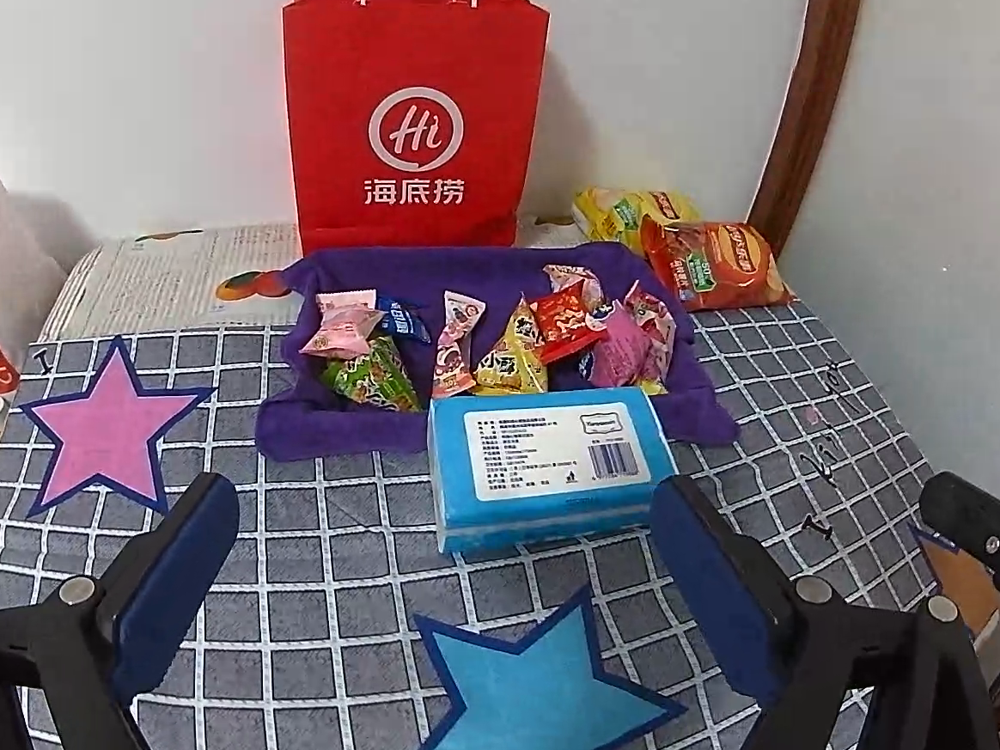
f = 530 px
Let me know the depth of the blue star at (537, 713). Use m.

0.237

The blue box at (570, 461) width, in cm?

9.6

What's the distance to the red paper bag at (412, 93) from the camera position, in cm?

41.9

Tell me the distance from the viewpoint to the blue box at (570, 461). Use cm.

31.2

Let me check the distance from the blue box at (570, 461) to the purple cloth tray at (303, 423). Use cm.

17.9

